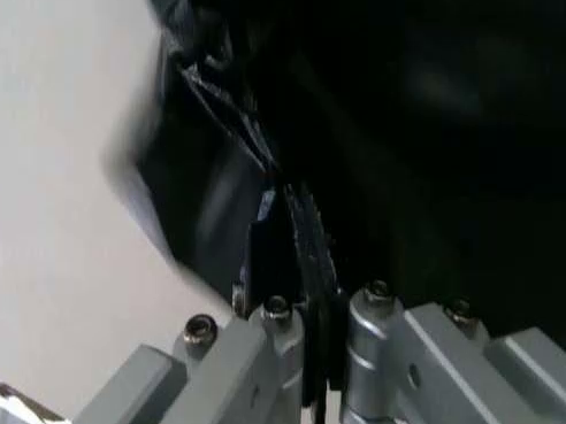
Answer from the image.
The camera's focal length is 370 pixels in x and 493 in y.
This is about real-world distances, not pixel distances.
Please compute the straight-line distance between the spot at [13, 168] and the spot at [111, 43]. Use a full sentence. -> As the crow flies, the spot at [13, 168] to the spot at [111, 43] is 135 millimeters.
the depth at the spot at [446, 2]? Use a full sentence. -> The spot at [446, 2] is at a depth of 139 millimeters.
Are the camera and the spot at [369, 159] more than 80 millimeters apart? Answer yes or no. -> yes
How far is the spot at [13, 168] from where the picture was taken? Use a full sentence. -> From where the picture was taken, the spot at [13, 168] is about 269 millimeters away.
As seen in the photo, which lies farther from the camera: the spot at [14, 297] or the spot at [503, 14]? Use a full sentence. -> As for the spot at [14, 297] and the spot at [503, 14], the farther away is the spot at [14, 297].
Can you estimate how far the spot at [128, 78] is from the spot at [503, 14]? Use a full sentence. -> The direct distance between the spot at [503, 14] and the spot at [128, 78] works out to 187 millimeters.
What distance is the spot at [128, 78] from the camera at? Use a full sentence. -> The z-distance from the camera to the spot at [128, 78] is 215 millimeters.
